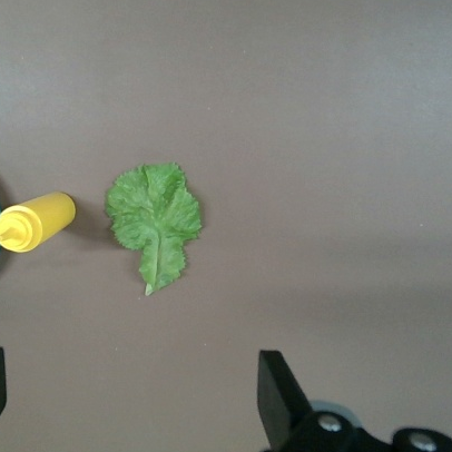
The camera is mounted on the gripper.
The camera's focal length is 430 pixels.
<question>For an observer opposite the camera and looking at it, does the leaf appear to the left of the yellow bottle @ (26, 224)?</question>
<answer>yes</answer>
<question>Which sits closer to the frame's left border: the yellow bottle @ (26, 224) or the leaf?</question>
<answer>the yellow bottle</answer>
